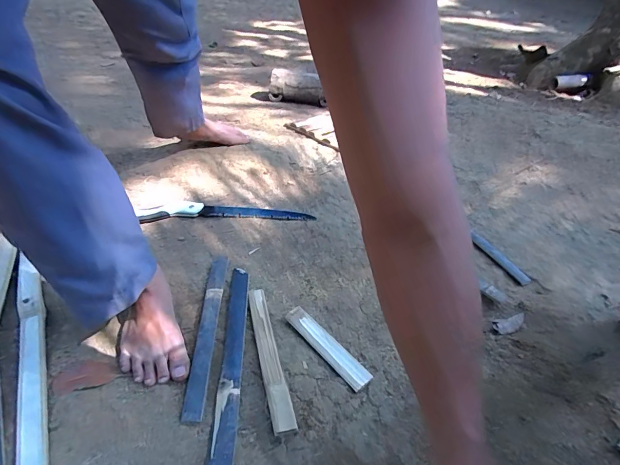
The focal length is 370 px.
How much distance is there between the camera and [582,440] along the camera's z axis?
1.831 ft

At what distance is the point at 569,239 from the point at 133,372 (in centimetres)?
102.0

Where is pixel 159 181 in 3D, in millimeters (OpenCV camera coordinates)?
(-424, -142, 1048)

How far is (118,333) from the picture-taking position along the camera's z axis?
66.6 centimetres

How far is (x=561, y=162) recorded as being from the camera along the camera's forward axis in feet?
4.198

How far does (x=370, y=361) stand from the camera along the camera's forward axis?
0.646 metres

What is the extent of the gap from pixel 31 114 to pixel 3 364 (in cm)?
45.6

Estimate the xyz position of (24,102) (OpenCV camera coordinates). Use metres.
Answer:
(-0.276, -0.125, 0.362)

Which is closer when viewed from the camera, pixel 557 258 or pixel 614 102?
pixel 557 258

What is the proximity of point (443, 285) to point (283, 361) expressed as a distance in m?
0.430

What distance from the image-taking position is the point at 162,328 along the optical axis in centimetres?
63.1

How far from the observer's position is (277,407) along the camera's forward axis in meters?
0.550

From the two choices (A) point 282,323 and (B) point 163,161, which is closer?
(A) point 282,323

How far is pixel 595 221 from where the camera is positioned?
996mm

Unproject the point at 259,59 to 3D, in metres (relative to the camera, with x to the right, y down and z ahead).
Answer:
(-0.339, -1.166, 2.513)

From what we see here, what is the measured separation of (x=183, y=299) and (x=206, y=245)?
6.60 inches

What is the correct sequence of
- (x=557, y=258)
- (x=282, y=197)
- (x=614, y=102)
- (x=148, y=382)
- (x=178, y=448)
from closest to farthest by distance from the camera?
(x=178, y=448), (x=148, y=382), (x=557, y=258), (x=282, y=197), (x=614, y=102)

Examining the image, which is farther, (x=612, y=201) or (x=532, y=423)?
(x=612, y=201)

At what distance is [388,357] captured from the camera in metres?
0.652

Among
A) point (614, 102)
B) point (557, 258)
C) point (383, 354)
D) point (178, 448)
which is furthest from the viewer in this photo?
point (614, 102)

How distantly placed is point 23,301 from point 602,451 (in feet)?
3.261

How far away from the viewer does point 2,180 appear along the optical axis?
385 millimetres

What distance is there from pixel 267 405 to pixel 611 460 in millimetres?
507
